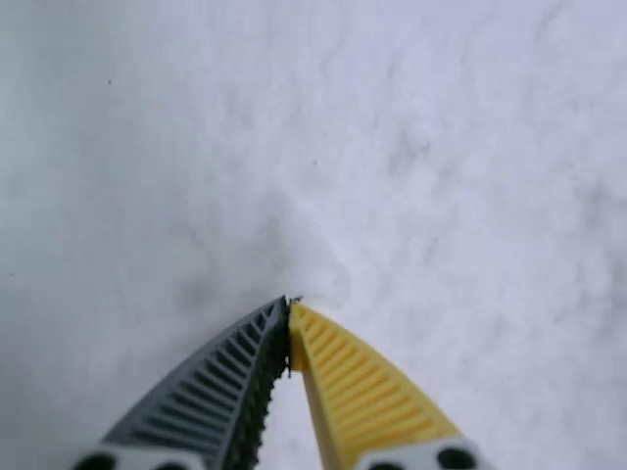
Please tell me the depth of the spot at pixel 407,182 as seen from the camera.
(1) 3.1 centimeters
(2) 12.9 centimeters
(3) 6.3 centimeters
2
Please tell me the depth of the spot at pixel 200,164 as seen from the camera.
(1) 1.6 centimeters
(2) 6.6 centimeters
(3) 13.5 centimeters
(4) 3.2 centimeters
3
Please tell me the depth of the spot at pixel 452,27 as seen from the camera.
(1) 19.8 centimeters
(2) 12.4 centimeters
2
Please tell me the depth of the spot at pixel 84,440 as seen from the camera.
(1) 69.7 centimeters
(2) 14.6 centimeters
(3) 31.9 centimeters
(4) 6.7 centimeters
2
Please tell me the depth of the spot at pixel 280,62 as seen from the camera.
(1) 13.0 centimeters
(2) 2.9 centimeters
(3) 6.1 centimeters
1
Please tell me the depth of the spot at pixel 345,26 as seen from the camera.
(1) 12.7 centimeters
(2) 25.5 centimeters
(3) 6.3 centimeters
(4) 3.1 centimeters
1
